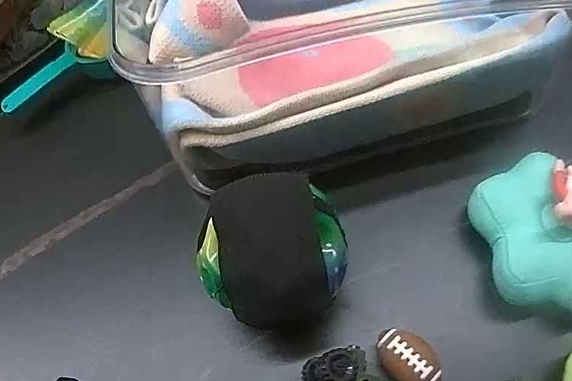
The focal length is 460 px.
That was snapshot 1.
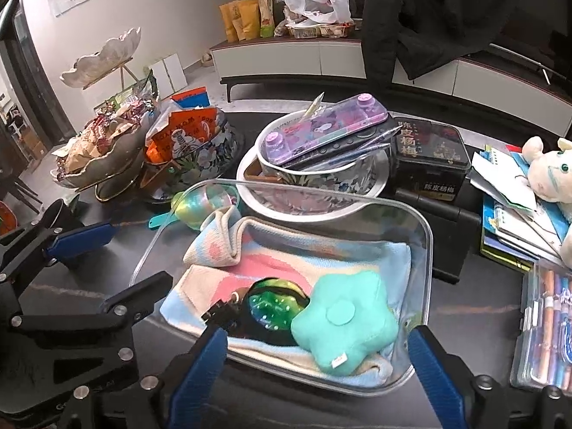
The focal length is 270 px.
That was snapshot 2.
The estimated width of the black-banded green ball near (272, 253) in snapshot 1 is 5.6 cm.
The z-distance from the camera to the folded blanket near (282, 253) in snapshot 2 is 29.1 cm.
